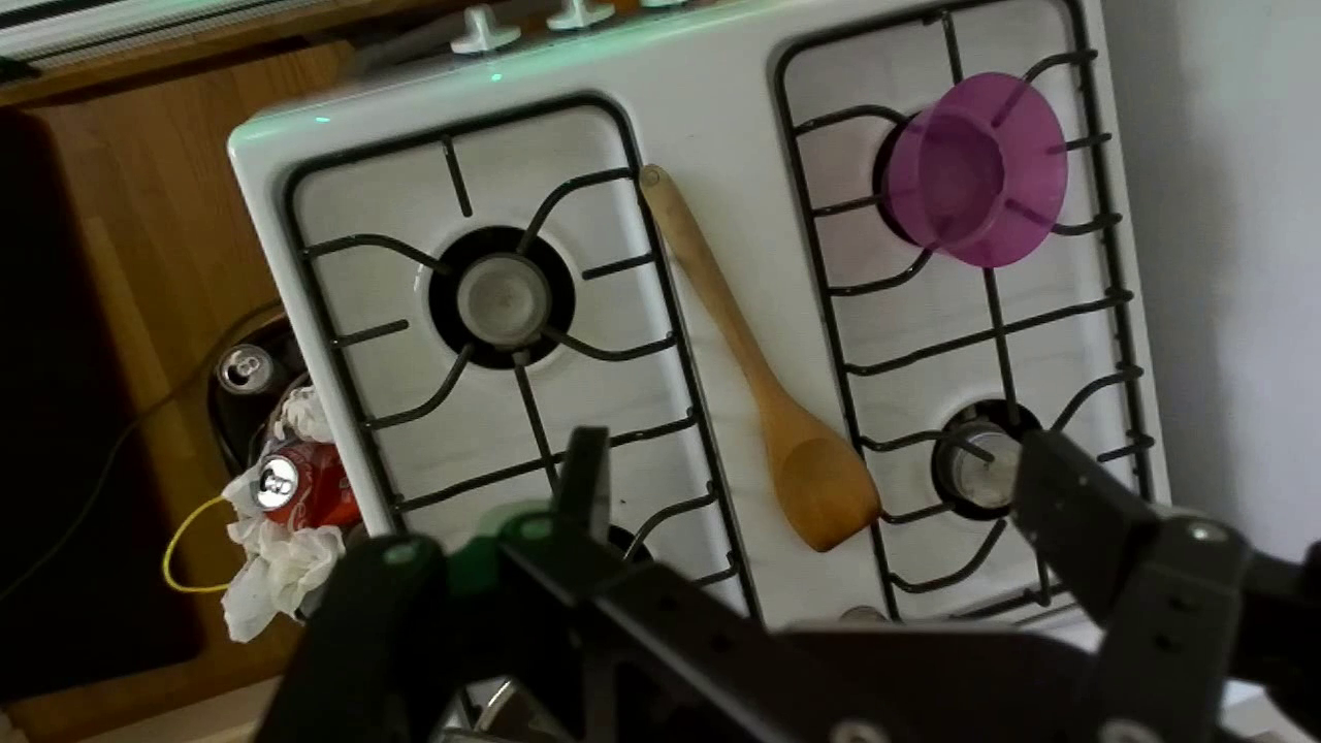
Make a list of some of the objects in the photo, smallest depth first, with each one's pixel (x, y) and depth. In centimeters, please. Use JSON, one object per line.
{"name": "white gas stove", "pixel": [472, 272], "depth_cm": 51.7}
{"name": "purple plastic bowl", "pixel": [978, 178], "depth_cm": 53.5}
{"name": "wooden spoon", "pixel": [825, 490], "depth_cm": 55.6}
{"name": "red soda can", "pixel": [300, 484], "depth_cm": 73.4}
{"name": "white plastic bag", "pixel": [282, 567], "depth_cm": 75.7}
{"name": "white plastic bag", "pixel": [301, 415], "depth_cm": 76.7}
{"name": "silver can", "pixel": [246, 368], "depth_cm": 90.5}

